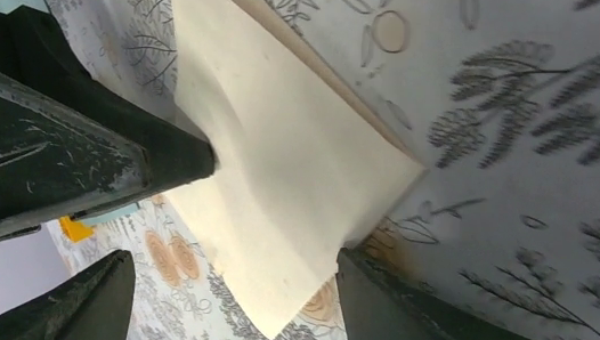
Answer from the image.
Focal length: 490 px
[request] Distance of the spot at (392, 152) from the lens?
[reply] 4.9 inches or so.
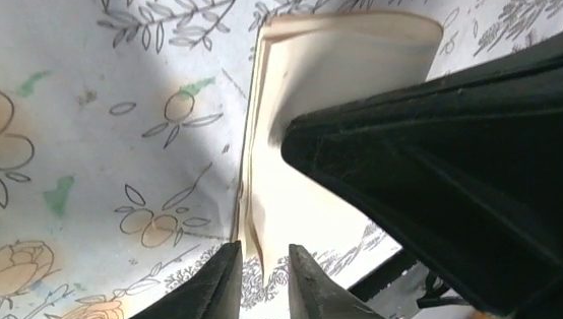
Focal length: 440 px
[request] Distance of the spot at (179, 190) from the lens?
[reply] 5.0 inches or so.
